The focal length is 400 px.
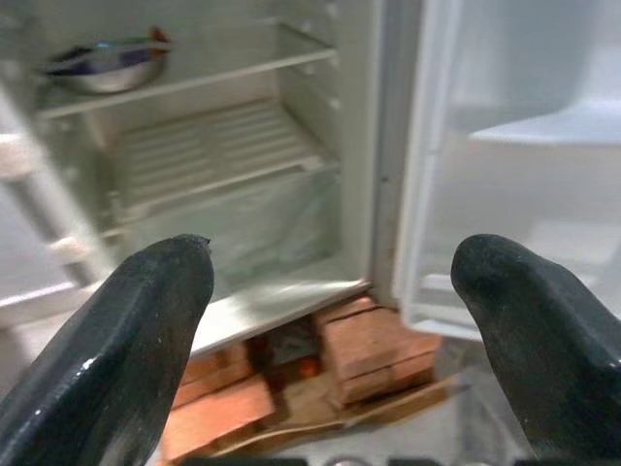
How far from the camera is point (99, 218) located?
0.558m

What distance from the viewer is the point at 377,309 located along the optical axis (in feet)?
2.559

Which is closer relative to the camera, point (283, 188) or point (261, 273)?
point (283, 188)

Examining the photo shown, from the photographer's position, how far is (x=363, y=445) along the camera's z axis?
788 millimetres

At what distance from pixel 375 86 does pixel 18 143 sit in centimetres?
40.0

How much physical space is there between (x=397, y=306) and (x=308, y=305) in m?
0.170

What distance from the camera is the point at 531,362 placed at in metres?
0.072

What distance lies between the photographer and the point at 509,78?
42.9cm

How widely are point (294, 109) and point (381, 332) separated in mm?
469

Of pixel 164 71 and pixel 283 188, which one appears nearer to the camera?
pixel 164 71

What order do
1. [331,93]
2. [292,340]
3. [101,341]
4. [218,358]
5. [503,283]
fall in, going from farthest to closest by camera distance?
1. [292,340]
2. [218,358]
3. [331,93]
4. [503,283]
5. [101,341]

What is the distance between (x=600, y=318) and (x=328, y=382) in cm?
83.5

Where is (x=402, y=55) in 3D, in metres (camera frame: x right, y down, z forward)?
(0.101, -0.204, 0.442)

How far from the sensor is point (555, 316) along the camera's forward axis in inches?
2.59

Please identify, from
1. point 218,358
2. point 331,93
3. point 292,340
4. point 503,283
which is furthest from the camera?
point 292,340

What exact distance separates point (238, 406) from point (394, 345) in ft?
1.102

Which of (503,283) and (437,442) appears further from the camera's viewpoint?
(437,442)

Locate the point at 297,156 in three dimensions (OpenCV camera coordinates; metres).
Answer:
(-0.027, -0.128, 0.643)

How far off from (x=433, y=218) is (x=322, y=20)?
32.4 cm

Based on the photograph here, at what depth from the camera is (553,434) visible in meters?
0.068

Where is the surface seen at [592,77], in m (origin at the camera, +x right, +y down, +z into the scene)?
(0.298, -0.169, 0.413)

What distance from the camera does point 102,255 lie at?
0.524 metres

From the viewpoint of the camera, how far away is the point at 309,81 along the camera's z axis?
67.2 cm
